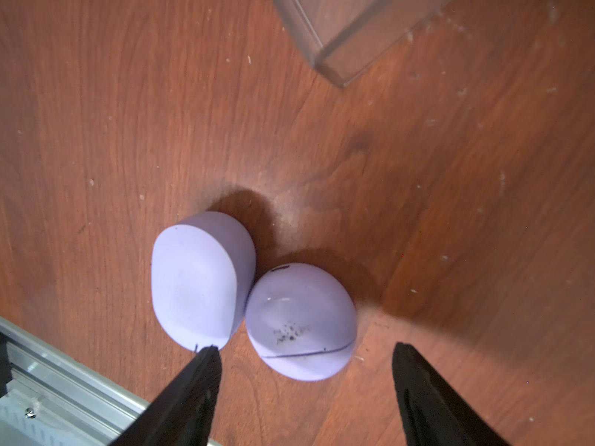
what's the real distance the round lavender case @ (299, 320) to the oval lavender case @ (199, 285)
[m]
0.041m.
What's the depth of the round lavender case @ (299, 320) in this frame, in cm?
9.5cm.
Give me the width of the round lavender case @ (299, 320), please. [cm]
4.6cm.
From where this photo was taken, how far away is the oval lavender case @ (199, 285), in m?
0.098m.
